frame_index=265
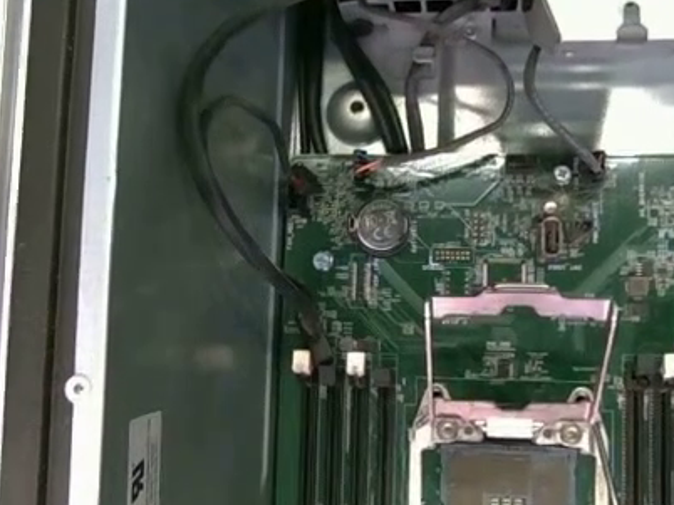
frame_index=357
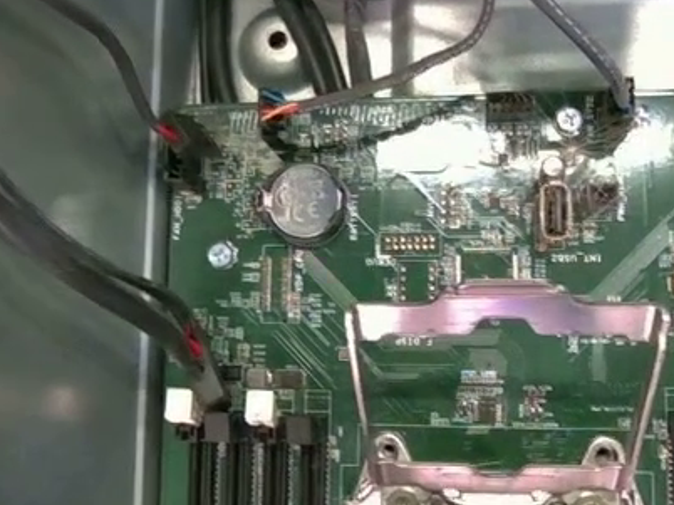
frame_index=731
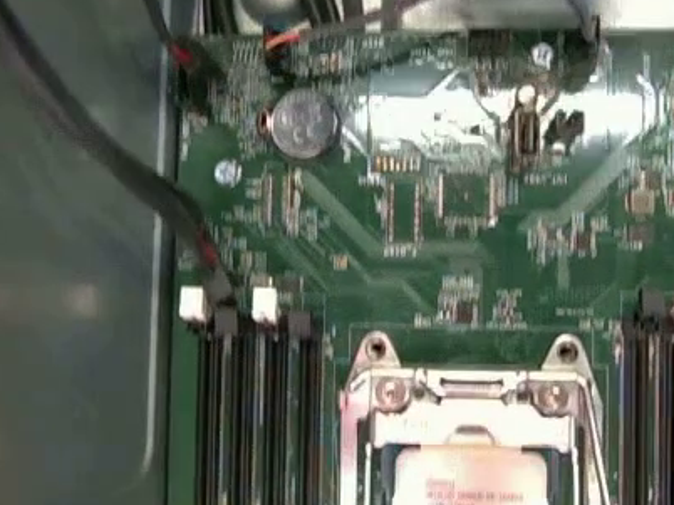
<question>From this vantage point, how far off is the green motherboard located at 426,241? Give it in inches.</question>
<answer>Around 7.8 inches</answer>
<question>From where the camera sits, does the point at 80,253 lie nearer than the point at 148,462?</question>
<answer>Yes</answer>
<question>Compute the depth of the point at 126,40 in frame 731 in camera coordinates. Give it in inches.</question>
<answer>Around 7.3 inches</answer>
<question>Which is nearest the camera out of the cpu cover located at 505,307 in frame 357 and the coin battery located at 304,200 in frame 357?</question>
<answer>The cpu cover</answer>
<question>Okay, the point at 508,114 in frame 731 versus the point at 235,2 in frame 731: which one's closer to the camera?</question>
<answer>The point at 508,114 in frame 731</answer>
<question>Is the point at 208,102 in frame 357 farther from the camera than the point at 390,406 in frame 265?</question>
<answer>No</answer>
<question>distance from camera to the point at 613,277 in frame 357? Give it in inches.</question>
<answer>Around 6.6 inches</answer>
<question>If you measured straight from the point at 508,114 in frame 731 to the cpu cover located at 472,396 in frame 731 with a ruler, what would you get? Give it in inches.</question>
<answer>Around 3.3 inches</answer>
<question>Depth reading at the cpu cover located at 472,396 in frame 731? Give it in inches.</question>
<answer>Around 7.3 inches</answer>
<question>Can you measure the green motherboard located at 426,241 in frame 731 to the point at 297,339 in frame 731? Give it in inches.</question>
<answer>Around 1.9 inches</answer>
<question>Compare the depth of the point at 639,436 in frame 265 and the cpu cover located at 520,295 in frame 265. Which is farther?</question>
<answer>The point at 639,436 in frame 265</answer>
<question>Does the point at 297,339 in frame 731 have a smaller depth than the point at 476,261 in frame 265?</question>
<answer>Yes</answer>
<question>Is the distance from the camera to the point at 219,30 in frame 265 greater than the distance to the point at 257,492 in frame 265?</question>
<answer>No</answer>
